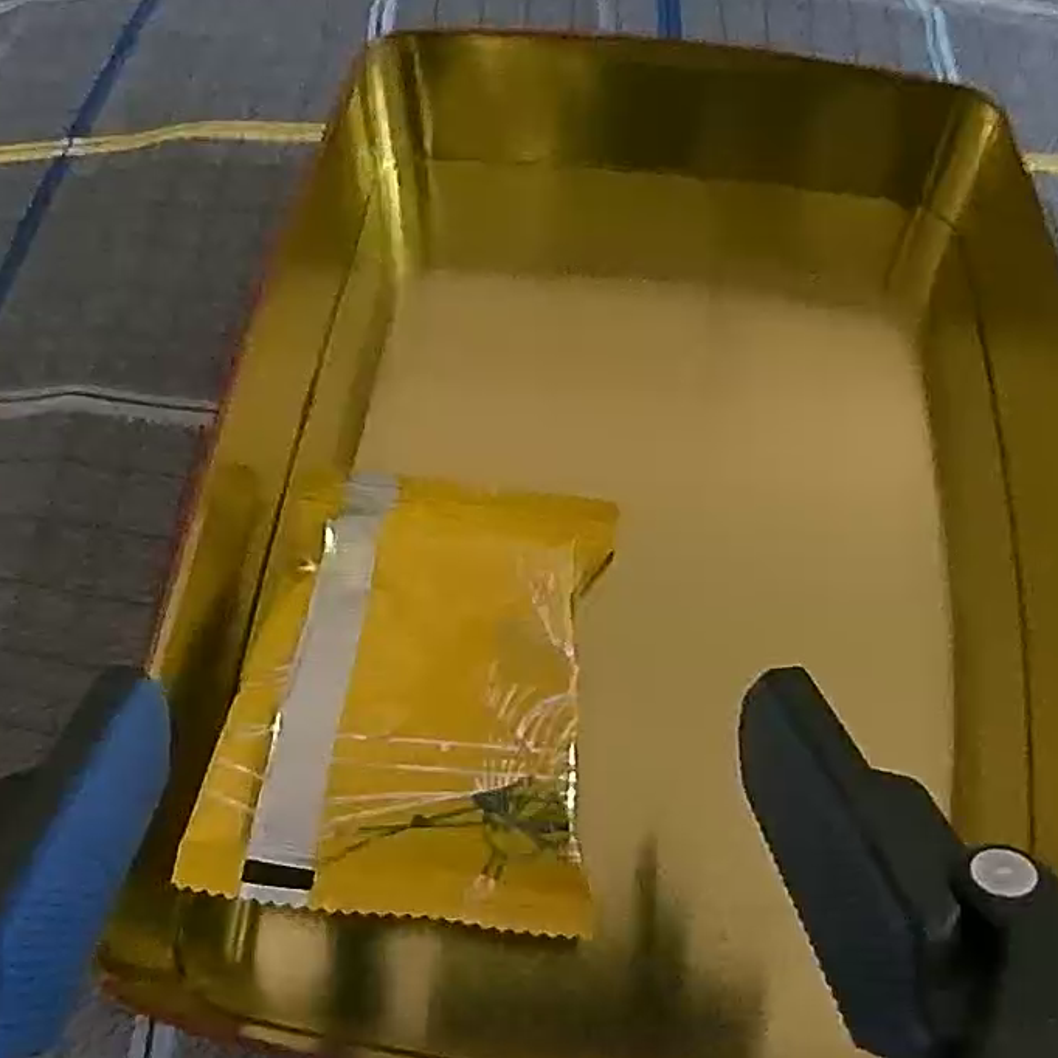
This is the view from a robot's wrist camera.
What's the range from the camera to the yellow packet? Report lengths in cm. 18.0
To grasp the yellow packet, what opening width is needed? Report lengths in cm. 6.5
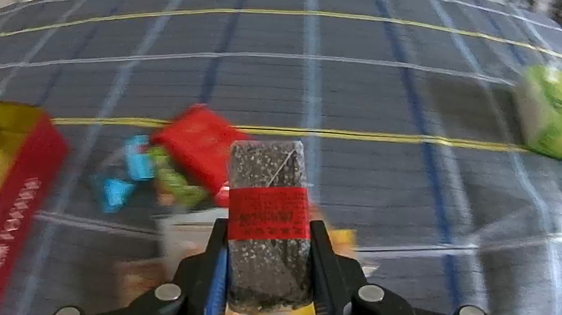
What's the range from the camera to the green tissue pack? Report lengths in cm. 23.5
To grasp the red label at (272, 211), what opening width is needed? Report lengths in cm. 1.8
